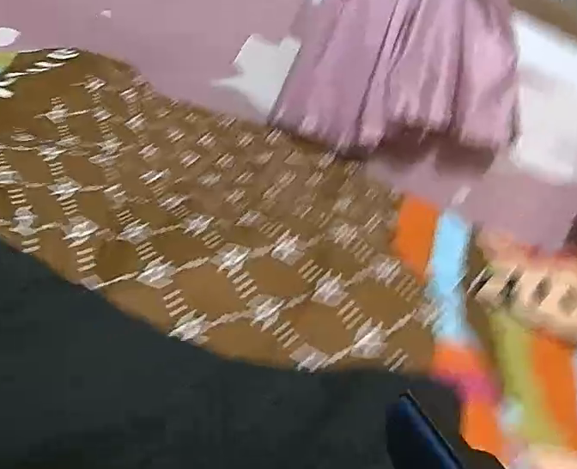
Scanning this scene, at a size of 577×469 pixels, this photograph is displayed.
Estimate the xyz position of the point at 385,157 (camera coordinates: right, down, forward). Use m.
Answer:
(0.214, -0.165, 1.136)

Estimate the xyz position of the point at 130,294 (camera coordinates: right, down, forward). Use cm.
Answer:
(-14.1, 5.4, 45.9)

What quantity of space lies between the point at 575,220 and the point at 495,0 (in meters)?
0.52

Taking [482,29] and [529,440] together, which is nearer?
[529,440]

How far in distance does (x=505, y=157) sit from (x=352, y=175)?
1.348ft

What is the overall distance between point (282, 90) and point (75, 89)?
0.47 m

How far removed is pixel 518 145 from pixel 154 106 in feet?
2.55

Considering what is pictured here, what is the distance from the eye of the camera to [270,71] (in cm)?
112.3

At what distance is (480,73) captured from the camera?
99.0 cm

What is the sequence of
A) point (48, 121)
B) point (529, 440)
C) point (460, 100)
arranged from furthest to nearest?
1. point (460, 100)
2. point (48, 121)
3. point (529, 440)

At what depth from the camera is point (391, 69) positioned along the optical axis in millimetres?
979

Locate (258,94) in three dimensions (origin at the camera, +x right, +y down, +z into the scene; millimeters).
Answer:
(-60, -307, 1142)

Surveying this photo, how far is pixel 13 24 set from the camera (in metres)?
1.14

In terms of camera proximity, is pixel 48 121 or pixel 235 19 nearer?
pixel 48 121

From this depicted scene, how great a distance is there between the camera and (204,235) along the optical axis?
556 mm

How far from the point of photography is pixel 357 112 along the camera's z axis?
1.03 m

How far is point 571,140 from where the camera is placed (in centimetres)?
106.1

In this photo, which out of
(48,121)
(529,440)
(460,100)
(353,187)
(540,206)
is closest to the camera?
(529,440)

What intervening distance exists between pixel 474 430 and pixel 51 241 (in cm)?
41.2

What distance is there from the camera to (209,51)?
1122 mm

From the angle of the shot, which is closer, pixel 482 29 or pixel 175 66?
pixel 482 29

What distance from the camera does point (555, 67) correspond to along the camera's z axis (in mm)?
1012

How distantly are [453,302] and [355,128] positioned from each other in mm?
431
